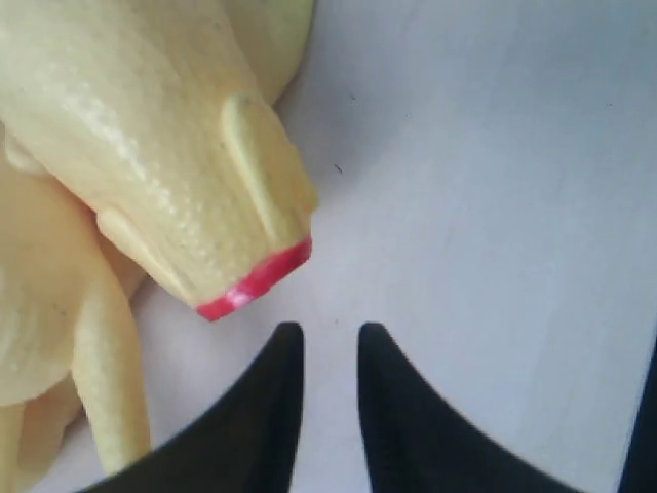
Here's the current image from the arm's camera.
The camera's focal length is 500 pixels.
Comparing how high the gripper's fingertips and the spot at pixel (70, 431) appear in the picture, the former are higher.
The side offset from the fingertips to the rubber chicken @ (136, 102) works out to 6 centimetres to the left.
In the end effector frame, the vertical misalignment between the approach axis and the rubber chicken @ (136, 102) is 5 centimetres up.
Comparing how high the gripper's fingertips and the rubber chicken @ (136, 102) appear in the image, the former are lower.
